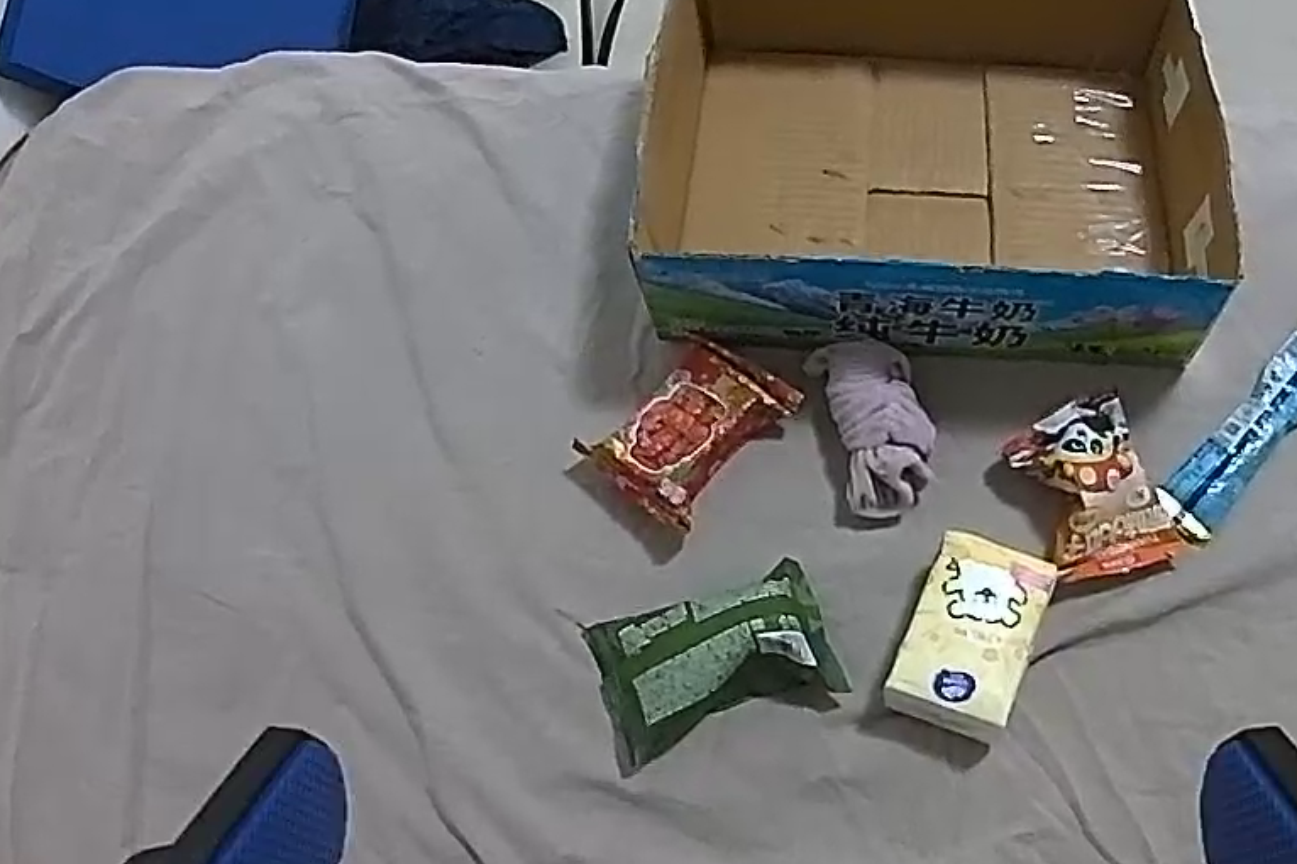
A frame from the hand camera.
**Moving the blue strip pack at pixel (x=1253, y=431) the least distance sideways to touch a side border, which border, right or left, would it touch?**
right

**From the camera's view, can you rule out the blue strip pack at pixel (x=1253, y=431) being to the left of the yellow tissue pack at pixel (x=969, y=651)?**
yes

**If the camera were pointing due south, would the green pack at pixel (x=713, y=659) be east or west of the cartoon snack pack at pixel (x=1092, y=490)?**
east

